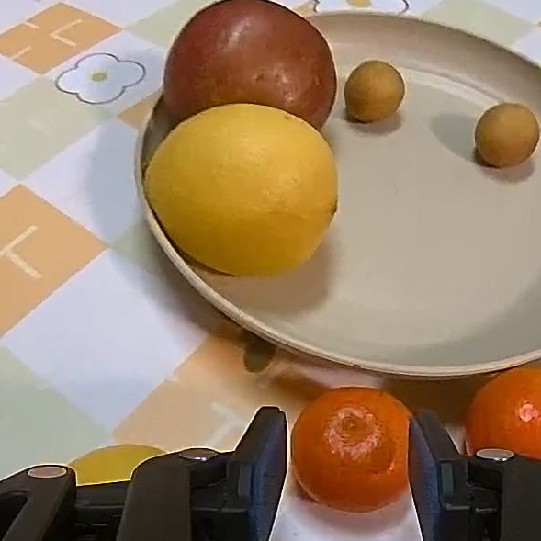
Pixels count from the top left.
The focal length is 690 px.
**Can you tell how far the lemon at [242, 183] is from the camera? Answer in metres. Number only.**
0.203

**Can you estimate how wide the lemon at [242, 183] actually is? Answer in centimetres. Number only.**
6.1

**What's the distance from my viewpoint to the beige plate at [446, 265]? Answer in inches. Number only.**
9.9

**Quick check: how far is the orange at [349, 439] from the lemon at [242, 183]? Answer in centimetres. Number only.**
8.1

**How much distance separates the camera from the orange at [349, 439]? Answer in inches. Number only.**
7.1

